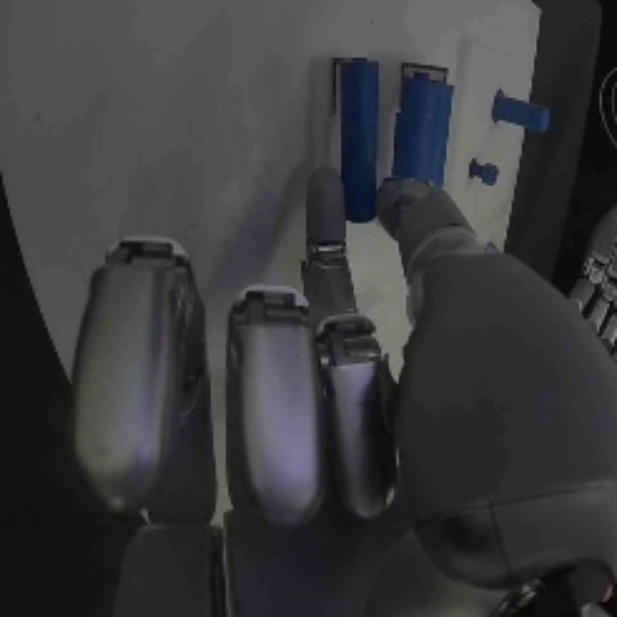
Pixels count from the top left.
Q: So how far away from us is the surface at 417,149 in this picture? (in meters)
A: 0.145 meters
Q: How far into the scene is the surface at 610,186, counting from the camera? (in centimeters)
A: 51.0 centimeters
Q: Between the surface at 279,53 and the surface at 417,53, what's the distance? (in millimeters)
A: 87 millimeters
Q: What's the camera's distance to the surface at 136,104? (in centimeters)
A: 9.7 centimeters
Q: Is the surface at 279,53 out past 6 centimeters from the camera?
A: Yes
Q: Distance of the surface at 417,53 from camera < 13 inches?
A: Yes
